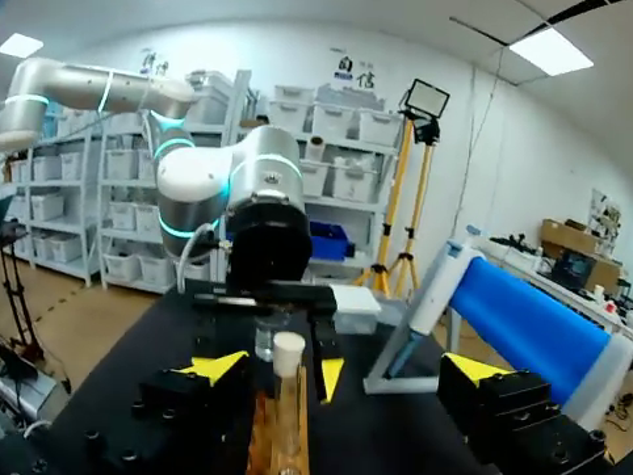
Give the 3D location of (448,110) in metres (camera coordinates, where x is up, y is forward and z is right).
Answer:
(1.236, 2.224, 1.209)

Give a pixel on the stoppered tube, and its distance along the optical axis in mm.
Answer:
[289, 361], 171 mm

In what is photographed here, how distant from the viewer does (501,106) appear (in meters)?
2.219

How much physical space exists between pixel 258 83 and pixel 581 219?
4.258m

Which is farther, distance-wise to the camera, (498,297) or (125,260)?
(125,260)

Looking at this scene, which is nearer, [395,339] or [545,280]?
[395,339]

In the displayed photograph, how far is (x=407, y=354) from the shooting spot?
322 millimetres

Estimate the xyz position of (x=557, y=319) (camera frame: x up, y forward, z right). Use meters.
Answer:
(-0.061, 0.148, 0.187)

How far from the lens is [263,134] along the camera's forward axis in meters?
0.392

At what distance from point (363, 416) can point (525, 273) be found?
1.916 metres

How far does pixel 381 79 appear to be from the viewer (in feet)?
7.111

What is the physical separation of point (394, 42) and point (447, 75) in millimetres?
599

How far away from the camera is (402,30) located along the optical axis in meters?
1.934

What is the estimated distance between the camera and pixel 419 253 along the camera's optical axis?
250.8cm

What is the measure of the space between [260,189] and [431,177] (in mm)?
2388

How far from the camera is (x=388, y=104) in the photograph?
2.215m

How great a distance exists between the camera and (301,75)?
2.150m

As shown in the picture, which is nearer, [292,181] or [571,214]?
[292,181]
